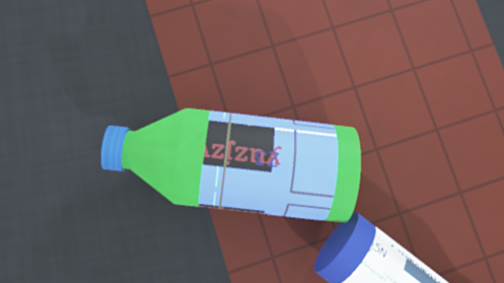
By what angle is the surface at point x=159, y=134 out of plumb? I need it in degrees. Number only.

49

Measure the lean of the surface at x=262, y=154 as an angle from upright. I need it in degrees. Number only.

82

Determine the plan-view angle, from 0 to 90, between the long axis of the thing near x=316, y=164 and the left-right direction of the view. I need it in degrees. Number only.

6

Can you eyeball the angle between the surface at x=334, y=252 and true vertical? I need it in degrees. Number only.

1

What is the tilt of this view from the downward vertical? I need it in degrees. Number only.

6

